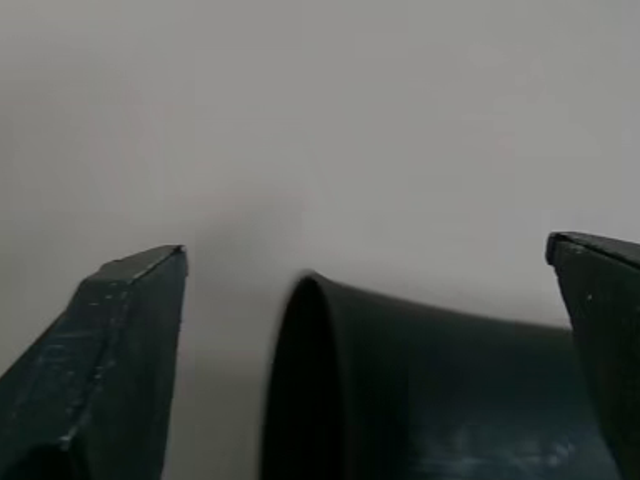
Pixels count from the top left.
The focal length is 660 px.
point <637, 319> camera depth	8.0 cm
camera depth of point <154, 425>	8.3 cm
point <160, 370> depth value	8.6 cm
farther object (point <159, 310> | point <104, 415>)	Point <159, 310>
